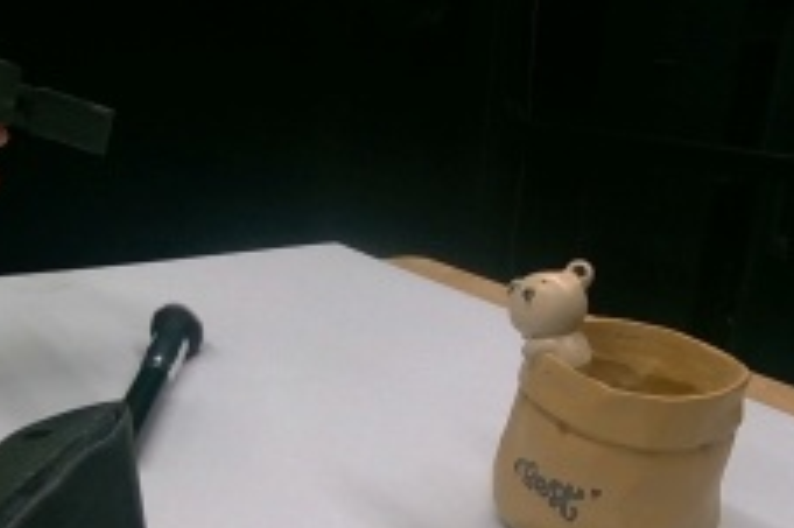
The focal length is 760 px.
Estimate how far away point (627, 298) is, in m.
1.724
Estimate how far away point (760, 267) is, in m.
1.556
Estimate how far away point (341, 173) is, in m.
1.272
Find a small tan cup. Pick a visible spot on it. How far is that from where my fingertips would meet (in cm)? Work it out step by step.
Where the fingertips would meet: at (503, 418), depth: about 11.2 cm
Small tan cup: at (620, 424), depth: about 24.2 cm
Forward = object depth - fingertip depth = 24.2 - 11.2 = 13.0 cm
Right of the fingertips: about 4.8 cm
Down from the fingertips: about 1.0 cm
Distance = sqrt(forward^2 + right^2 + down^2) = sqrt(13.0^2 + 4.8^2 + 1.0^2) = 13.9 cm
